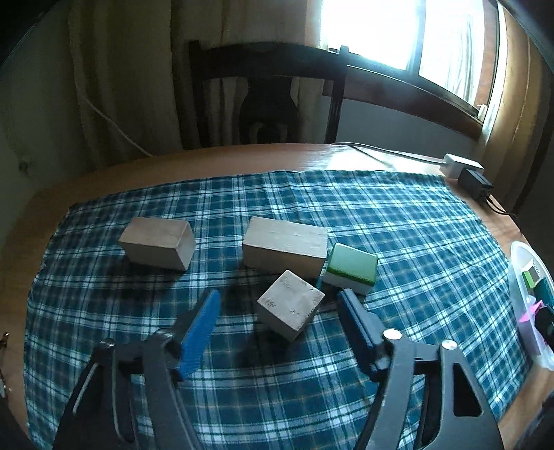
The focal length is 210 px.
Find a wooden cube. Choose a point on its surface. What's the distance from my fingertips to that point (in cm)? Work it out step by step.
Where the fingertips would meet: at (276, 290), depth: about 13.1 cm
Wooden cube: at (287, 306), depth: about 11.7 cm
Ahead = object depth - fingertip depth = 11.7 - 13.1 = -1.4 cm
Right of the fingertips: about 0.6 cm
Down from the fingertips: about 0.6 cm
Straight-line distance = sqrt(ahead^2 + right^2 + down^2) = sqrt((-1.4)^2 + 0.6^2 + 0.6^2) = 1.6 cm
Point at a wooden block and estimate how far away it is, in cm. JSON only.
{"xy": [152, 241], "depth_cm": 14.3}
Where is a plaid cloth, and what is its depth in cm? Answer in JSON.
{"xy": [258, 391], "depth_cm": 10.4}
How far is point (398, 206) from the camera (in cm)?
23.7
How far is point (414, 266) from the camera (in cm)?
17.4
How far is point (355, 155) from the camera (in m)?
0.338
